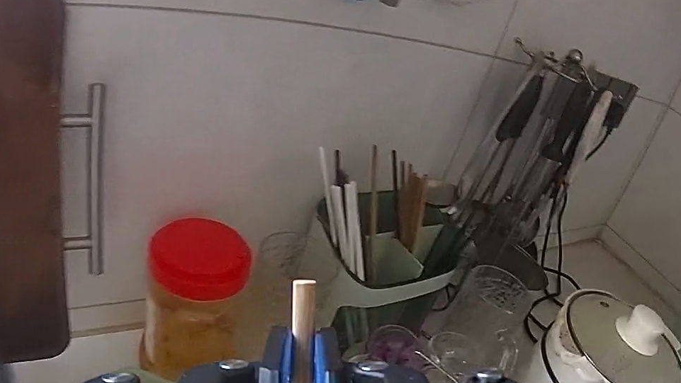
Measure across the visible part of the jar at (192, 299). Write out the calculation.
Real size ≈ 7.7 cm
Opposite edges: (148, 295), (237, 303)
Apparent size = √((237 − 148)² + (303 − 295)²) = 89 px
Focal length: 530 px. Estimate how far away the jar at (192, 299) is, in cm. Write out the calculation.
Depth = focal length × real size / apparent size = 530 × 7.7 / 89 = 45.9 cm
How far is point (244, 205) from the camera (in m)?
0.52
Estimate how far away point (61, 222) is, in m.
0.36
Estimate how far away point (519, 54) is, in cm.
58.5
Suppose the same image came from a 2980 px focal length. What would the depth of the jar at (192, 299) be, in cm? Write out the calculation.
Depth = focal length × real size / apparent size = 2980 × 7.7 / 89 = 257.8 cm
